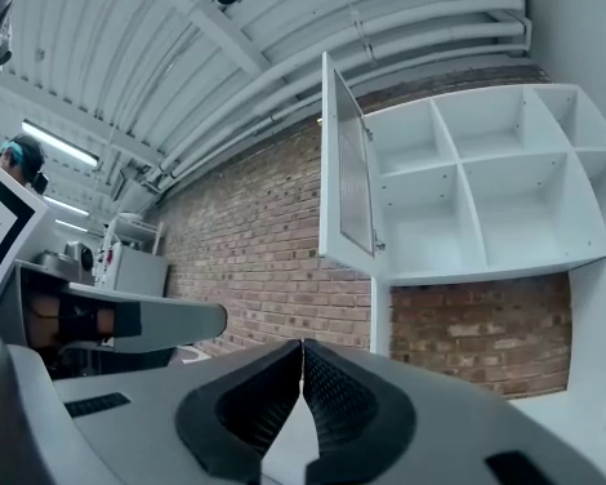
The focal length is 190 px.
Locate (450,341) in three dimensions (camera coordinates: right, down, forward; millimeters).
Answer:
(560, 376, 589)

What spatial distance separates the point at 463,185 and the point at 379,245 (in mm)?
304

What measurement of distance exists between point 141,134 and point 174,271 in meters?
1.826

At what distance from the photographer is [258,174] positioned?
4.902ft

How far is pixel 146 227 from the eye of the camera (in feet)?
7.145

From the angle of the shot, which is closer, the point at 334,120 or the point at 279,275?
the point at 334,120

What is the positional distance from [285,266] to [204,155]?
155.3 cm

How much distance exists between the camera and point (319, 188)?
1.120m

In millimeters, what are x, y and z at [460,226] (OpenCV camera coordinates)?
(529, -54, 546)

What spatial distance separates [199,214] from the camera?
1862 millimetres

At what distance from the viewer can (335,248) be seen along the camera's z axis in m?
0.308

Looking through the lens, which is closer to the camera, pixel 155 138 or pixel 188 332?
pixel 188 332

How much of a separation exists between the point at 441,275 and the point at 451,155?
1.277ft

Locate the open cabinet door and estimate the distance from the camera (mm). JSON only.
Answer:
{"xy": [347, 173], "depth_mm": 408}

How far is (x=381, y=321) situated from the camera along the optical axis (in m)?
0.534

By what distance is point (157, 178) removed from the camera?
2.188 metres

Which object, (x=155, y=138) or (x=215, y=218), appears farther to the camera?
(x=155, y=138)

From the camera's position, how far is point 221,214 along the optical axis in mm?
1612
